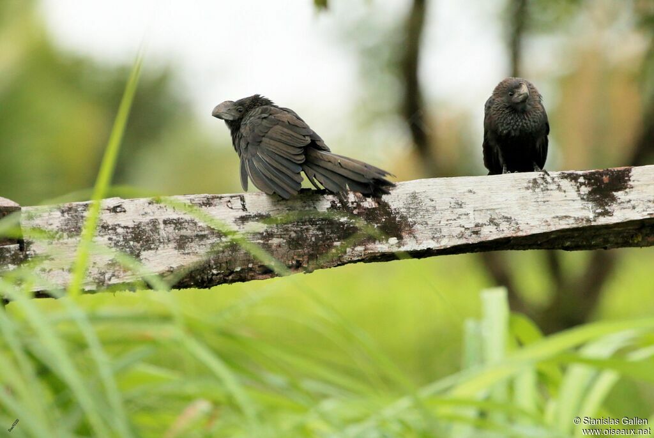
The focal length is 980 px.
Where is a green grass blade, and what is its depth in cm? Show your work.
Pixel: (103, 179)
Endpoints: (70, 294), (140, 53)
Apparent size = √((140 − 70)² + (294 − 53)²) = 251 px
True size ≈ 34.0 cm
Depth = focal length × true size / apparent size = 980 × 34.0 / 251 = 132.7 cm
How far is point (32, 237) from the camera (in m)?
1.64
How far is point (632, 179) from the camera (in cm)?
183.4
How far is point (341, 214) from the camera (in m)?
1.76
